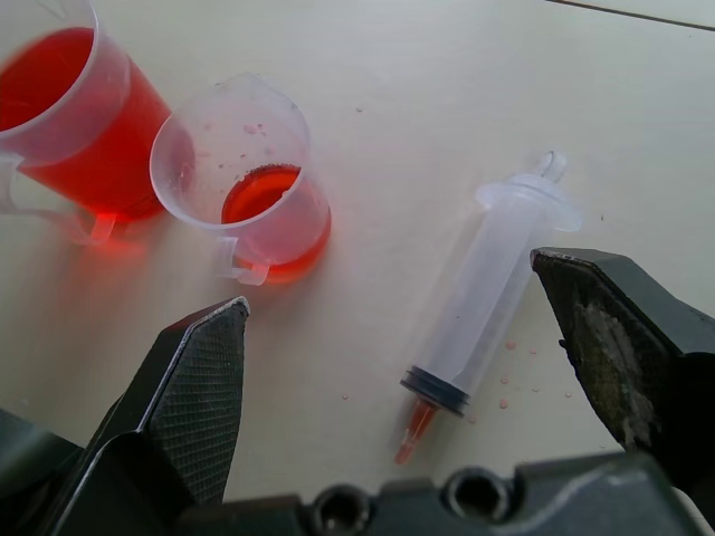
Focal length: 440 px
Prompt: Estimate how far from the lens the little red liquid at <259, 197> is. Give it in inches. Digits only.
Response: 9.8

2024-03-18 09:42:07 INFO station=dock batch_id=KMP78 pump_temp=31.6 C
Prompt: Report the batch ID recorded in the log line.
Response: The batch ID is KMP78

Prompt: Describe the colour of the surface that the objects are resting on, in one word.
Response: White

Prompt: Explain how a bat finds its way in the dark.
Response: Many bats make high-pitched calls and listen for the echoes that bounce back from objects around them.

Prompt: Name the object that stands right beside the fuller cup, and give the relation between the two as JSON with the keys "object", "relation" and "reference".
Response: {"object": "cup with less liquid", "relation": "next to", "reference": "fuller cup"}

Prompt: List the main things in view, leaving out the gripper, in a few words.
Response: Two plastic cups, red liquid, a syringe

